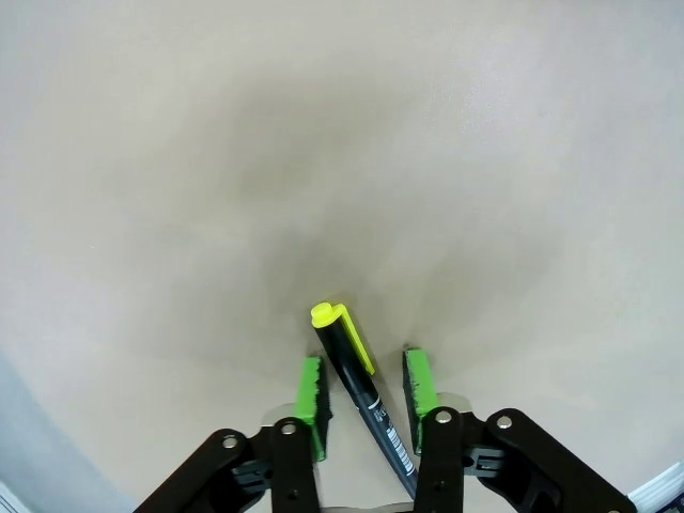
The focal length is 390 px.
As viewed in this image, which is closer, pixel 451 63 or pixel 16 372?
pixel 451 63

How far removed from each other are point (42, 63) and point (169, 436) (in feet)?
0.64

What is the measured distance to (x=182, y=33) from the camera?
0.11m

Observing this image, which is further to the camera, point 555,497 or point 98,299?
point 98,299

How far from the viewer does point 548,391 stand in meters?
0.16

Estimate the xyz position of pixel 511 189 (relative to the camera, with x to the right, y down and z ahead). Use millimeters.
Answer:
(62, -25, 129)

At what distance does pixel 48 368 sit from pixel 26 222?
88 millimetres

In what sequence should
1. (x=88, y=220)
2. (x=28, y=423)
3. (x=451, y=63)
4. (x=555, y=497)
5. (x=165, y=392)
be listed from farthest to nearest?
(x=28, y=423)
(x=165, y=392)
(x=88, y=220)
(x=451, y=63)
(x=555, y=497)

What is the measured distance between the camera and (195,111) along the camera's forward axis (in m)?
0.12

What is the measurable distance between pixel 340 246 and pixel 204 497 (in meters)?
0.09

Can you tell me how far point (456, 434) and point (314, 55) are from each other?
0.12m

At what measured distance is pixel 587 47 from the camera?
0.353ft

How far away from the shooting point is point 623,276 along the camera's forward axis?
0.14 m

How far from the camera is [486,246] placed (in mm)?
137

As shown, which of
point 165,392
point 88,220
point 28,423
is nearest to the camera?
point 88,220

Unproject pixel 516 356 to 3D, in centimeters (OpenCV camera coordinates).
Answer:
(7.7, 4.2, 15.3)

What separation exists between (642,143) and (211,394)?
22.0 cm

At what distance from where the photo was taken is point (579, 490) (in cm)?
6.5

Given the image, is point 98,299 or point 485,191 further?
point 98,299

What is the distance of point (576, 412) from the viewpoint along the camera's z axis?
0.538 ft

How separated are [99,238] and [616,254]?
0.719ft

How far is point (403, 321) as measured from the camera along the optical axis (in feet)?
0.49

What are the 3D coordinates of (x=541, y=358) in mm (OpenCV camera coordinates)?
(90, 44, 153)
